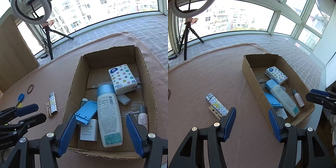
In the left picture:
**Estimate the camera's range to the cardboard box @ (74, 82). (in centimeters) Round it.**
25 cm

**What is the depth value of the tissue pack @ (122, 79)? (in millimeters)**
218 mm

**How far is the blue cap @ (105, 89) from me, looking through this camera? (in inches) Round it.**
9 in

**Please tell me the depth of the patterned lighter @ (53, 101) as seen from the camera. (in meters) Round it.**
0.32 m

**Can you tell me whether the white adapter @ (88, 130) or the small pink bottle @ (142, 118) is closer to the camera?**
The small pink bottle

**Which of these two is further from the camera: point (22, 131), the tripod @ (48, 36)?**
The tripod @ (48, 36)

